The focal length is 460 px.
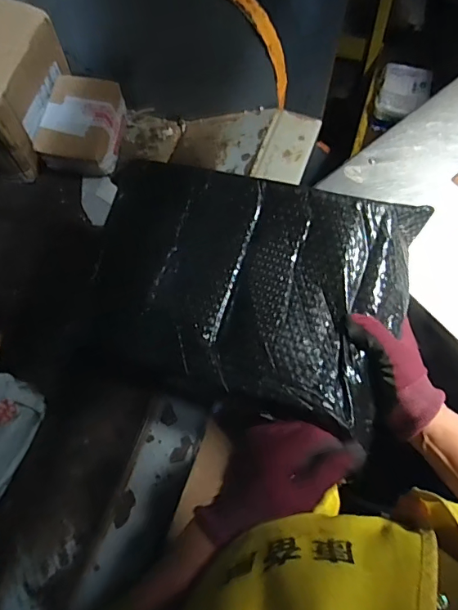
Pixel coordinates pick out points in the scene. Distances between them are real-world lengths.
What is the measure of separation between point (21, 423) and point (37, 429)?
0.047 metres

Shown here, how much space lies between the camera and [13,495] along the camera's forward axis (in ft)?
1.872

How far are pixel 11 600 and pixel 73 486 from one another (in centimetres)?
13.1

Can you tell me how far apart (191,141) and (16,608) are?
26.60 inches

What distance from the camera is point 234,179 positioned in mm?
489

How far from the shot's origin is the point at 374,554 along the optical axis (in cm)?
29.9

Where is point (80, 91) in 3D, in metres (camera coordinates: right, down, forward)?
(-0.233, -0.335, 0.720)

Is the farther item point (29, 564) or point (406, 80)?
point (406, 80)

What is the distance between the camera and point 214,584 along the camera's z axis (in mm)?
317

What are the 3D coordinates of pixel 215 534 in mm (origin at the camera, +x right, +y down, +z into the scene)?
(-11, 183, 366)

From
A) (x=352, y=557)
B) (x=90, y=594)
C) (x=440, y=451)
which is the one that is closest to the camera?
(x=352, y=557)

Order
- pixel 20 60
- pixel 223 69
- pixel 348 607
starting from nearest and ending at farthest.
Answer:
pixel 348 607, pixel 20 60, pixel 223 69

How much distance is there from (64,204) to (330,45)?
1128 millimetres

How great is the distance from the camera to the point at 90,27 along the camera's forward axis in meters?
0.715

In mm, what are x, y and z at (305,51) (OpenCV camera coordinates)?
(239, -793, 1433)

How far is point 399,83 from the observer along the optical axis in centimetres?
155.9

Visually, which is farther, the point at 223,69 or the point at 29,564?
the point at 223,69

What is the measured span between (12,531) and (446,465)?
19.22 inches

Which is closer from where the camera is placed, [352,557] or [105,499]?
[352,557]

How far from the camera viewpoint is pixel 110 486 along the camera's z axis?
517 mm

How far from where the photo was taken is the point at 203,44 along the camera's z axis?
0.769 m

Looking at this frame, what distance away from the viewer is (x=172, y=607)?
336 mm

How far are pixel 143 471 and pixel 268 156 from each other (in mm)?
452
